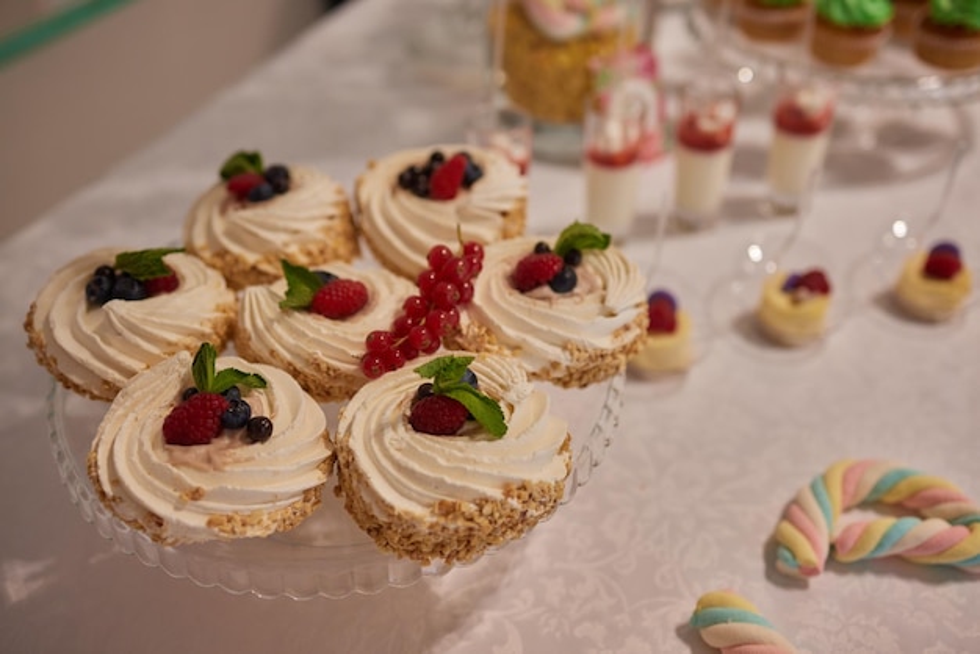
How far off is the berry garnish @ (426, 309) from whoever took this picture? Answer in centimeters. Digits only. 58.2
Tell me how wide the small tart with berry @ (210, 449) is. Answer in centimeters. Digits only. 8.2
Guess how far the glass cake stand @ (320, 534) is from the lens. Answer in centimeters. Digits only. 55.1
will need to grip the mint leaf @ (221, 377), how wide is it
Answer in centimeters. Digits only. 1.4
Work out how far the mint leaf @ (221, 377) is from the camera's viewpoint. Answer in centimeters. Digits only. 53.7
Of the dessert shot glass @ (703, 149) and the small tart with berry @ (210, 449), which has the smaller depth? small tart with berry
